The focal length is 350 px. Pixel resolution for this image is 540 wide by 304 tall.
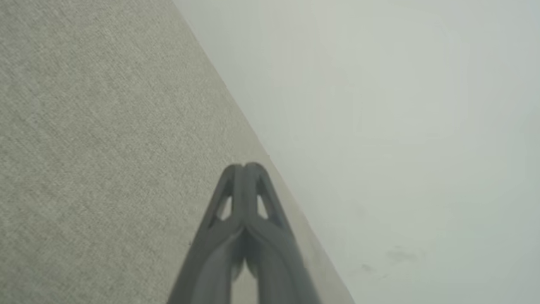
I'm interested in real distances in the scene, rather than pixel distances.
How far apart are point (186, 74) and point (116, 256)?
0.643 feet

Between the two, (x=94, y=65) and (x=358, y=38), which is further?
(x=358, y=38)

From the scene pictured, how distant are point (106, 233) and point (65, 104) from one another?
79 mm

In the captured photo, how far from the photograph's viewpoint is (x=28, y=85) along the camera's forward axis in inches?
7.06

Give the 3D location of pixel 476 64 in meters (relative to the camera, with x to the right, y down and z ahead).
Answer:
(0.366, -0.154, 0.612)

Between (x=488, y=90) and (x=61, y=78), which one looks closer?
(x=61, y=78)

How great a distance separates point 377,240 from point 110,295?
80.3 cm

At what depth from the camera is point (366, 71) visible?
63.0 centimetres

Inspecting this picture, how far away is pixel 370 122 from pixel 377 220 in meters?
0.28

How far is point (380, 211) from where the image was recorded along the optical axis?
0.83 metres

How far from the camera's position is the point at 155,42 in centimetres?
30.9

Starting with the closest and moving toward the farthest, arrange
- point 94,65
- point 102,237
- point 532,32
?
1. point 102,237
2. point 94,65
3. point 532,32

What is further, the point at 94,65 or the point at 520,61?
the point at 520,61

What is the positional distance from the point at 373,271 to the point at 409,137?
443mm

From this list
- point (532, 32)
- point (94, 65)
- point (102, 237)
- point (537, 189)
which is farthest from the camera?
point (537, 189)

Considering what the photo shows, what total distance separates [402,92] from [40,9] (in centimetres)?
59.4

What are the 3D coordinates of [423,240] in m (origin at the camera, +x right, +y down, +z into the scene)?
(0.389, 0.221, 0.878)

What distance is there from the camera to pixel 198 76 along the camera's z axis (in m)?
0.36

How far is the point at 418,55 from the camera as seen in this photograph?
60.8cm

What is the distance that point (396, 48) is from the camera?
604 mm

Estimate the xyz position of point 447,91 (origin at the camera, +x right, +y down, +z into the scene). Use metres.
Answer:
(0.330, -0.112, 0.645)

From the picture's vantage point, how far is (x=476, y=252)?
2.918 feet

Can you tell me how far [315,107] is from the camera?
0.68 metres
